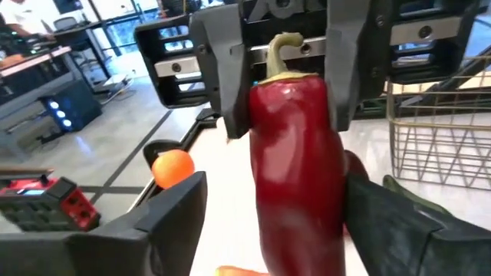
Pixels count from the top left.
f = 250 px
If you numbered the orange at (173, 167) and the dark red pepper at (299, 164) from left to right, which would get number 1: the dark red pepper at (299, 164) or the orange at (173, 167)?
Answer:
the orange
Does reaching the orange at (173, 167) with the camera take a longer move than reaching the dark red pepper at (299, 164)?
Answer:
yes
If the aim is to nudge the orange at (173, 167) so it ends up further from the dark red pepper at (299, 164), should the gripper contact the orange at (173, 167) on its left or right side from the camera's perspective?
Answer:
right
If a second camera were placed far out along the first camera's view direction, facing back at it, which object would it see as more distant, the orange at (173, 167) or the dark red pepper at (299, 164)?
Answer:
the dark red pepper
